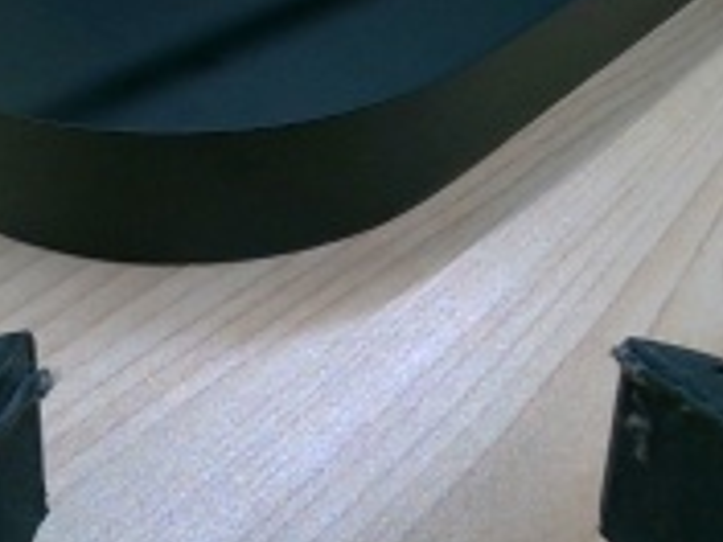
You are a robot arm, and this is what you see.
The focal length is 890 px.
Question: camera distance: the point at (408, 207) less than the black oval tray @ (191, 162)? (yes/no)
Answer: No

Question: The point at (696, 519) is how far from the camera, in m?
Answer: Looks like 0.086 m.

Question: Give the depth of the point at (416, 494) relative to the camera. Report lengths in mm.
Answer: 139 mm from the camera.

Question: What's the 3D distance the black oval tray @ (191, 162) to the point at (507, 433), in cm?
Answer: roughly 6.9 cm

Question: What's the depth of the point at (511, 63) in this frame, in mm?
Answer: Somewhere near 180 mm.

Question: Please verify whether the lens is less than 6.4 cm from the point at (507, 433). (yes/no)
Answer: No

